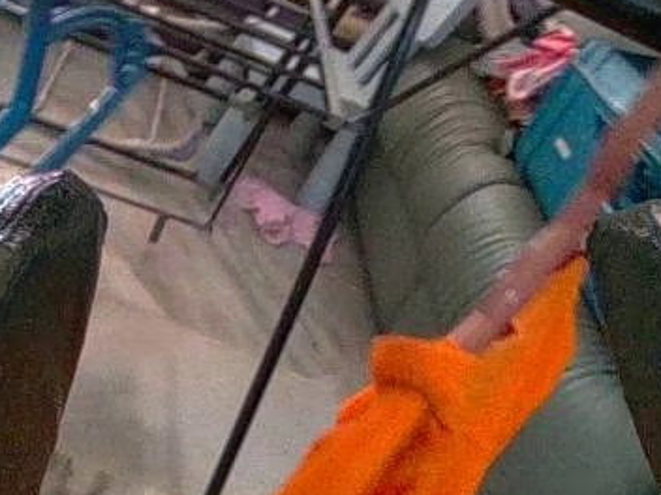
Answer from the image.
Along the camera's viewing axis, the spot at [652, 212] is 0.100 meters out.
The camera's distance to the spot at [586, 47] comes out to 1.029 meters.
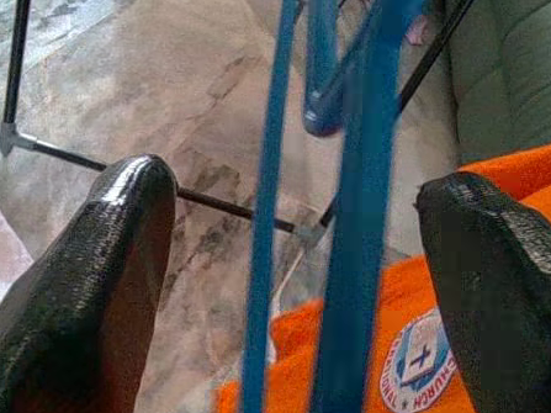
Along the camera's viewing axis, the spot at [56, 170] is 0.808 meters out.
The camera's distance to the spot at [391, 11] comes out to 0.083 meters.
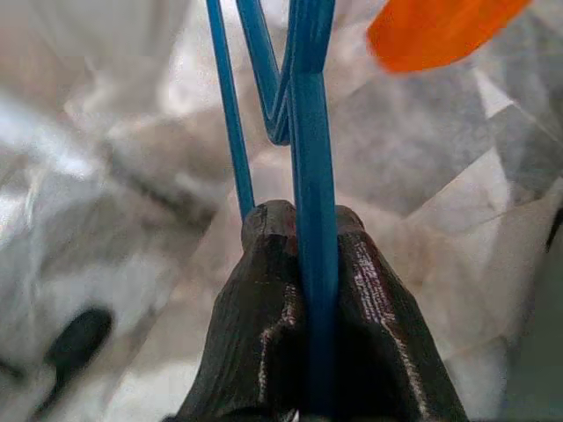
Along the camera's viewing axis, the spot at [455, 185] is 0.838 meters out.
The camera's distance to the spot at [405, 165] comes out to 0.813 meters.
